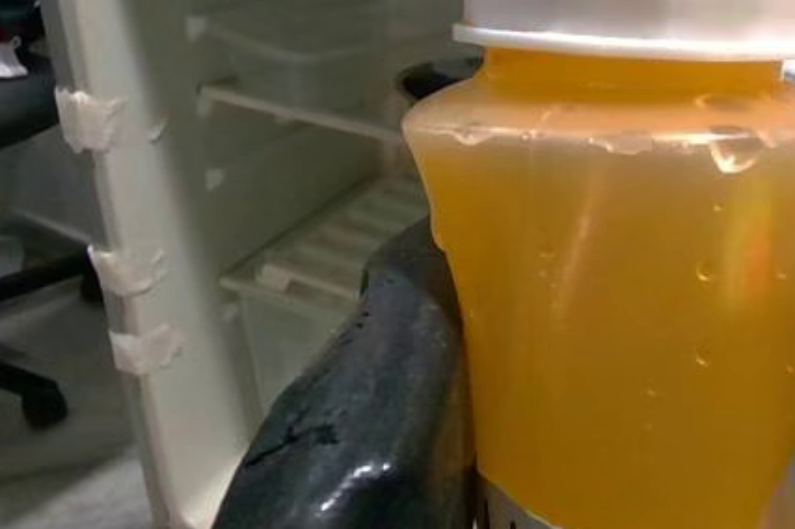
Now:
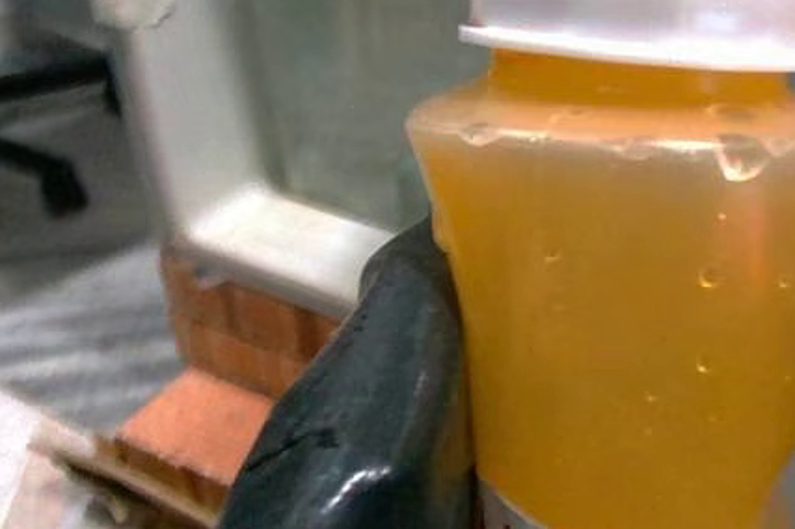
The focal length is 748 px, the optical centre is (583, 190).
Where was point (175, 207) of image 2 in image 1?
[173, 495]
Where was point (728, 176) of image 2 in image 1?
moved
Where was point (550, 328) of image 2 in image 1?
moved
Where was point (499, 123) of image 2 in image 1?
moved
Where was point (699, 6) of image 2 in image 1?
moved
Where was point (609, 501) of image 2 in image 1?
moved
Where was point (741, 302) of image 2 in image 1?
moved
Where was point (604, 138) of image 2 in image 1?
moved
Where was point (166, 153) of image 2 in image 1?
[168, 460]
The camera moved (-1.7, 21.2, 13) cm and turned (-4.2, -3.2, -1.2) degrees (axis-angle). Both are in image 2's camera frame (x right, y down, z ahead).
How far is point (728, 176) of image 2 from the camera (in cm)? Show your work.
In image 1: it moved, so can't triangulate
Estimated depth ≈ 6.0 cm
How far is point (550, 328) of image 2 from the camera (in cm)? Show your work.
In image 1: it moved, so can't triangulate
Estimated depth ≈ 6.6 cm
